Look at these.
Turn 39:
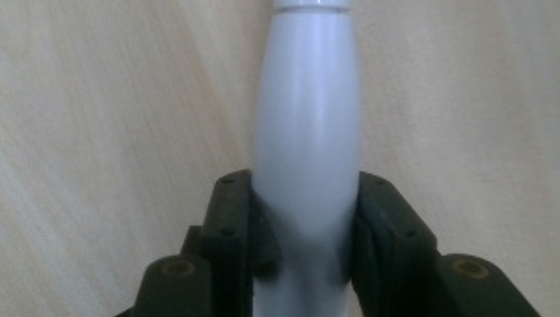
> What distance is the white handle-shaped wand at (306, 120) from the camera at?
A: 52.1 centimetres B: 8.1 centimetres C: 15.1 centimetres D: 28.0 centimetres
B
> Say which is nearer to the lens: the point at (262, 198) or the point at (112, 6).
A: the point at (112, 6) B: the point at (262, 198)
B
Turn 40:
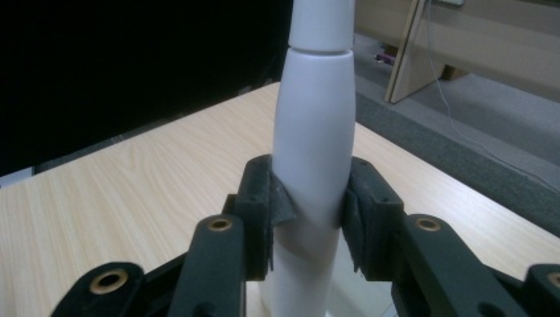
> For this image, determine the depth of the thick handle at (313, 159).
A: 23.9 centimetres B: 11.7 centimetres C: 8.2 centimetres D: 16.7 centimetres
C
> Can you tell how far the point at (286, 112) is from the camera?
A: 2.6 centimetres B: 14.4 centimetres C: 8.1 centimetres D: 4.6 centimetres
C
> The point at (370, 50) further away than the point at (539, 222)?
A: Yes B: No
A
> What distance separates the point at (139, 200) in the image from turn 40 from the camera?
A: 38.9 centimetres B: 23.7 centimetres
A
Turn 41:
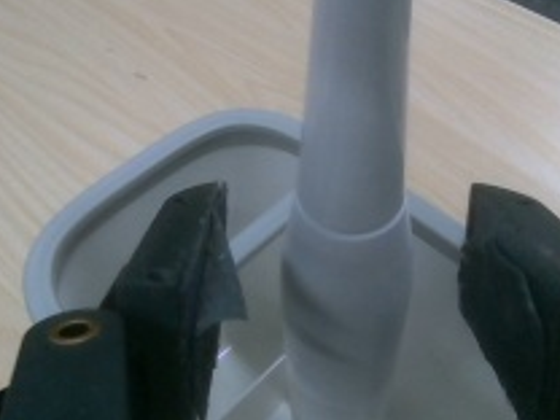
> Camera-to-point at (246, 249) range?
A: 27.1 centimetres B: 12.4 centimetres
B
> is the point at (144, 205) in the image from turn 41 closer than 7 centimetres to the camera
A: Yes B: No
B
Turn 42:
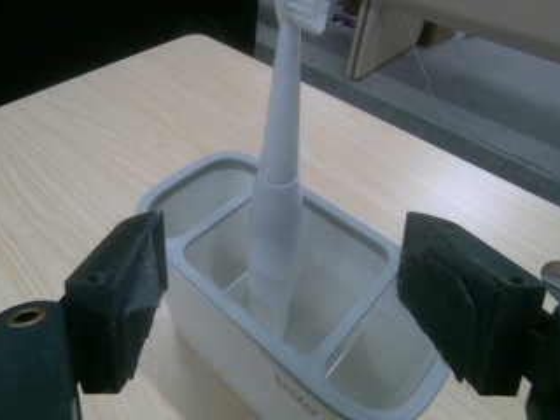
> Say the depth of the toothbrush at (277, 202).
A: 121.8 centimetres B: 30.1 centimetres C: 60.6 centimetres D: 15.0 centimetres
D
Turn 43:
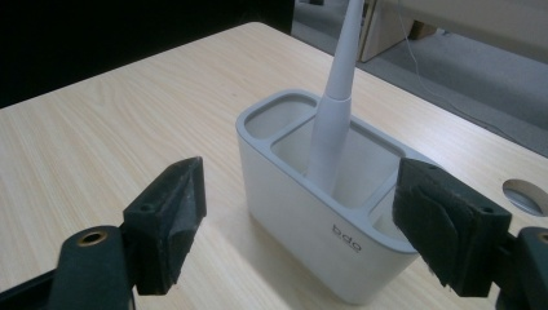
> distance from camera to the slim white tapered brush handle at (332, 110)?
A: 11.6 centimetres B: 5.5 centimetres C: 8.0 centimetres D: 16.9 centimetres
D
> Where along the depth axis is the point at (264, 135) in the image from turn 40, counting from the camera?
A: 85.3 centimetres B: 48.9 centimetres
B
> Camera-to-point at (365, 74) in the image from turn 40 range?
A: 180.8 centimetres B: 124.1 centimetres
A
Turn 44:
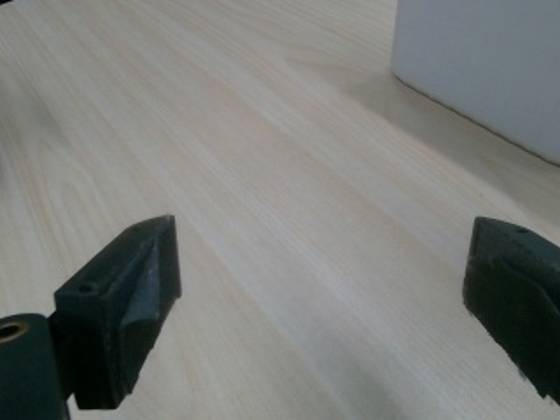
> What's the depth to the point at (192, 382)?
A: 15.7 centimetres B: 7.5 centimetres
A
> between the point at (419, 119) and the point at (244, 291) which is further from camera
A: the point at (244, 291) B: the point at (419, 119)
B
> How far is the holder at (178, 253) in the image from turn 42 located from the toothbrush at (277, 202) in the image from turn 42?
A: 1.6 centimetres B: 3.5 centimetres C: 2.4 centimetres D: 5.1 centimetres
D
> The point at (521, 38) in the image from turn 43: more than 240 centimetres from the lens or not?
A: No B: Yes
A
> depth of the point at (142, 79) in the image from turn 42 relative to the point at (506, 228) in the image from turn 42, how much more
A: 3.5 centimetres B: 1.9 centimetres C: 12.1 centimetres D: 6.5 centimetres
C
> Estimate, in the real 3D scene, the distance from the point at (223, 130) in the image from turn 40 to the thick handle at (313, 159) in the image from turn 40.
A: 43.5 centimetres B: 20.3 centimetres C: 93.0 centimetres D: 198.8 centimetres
A
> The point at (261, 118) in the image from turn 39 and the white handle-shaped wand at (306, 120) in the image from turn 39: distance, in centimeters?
1.0 centimetres
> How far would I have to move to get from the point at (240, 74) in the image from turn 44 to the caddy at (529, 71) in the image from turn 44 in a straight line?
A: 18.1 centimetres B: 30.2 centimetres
A
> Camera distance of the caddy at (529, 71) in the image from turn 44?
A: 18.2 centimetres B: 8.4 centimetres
A
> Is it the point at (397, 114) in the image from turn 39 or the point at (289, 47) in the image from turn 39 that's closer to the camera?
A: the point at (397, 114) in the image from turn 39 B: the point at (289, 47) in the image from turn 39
B
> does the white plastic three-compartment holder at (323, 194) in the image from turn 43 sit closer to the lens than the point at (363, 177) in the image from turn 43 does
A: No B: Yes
B
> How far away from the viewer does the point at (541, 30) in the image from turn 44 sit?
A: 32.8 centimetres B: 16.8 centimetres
B
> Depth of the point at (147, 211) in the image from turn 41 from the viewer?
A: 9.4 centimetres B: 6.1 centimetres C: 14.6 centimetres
C
